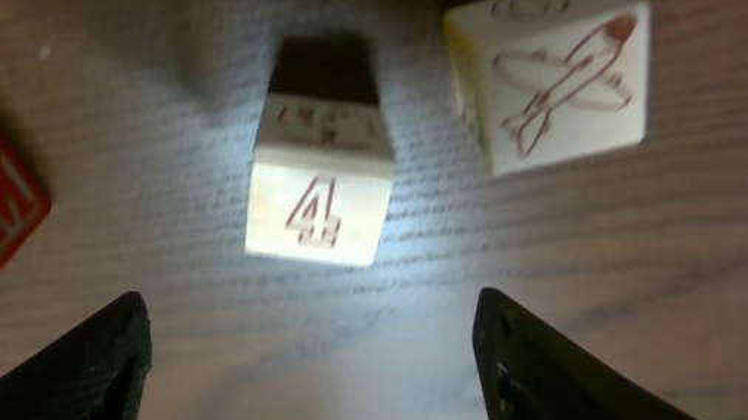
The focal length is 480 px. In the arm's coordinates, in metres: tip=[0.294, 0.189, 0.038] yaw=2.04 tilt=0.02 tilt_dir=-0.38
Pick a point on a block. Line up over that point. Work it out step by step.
Block: pixel (549, 42)
Spot straight below the gripper: (304, 270)
Offset right in the image ≈ 0.045 m
Offset up in the image ≈ 0.053 m
Image right, in the arm's axes = (cos(yaw), sin(yaw)) = (cos(2.04), sin(2.04)) = (-0.452, 0.892)
Image up, in the arm's axes = (-sin(yaw), cos(yaw)) = (-0.892, -0.452)
Move = offset right × image right + offset up × image up = 0.045 × (-0.452, 0.892) + 0.053 × (-0.892, -0.452) = (-0.068, 0.016) m
New position = tip + move = (0.294, 0.189) + (-0.068, 0.016) = (0.226, 0.205) m
Distance to move = √((-0.068)² + 0.016²) = 0.070 m
Lined up before moving (within 0.02 m)? 0.070 ≥ 0.02, so no
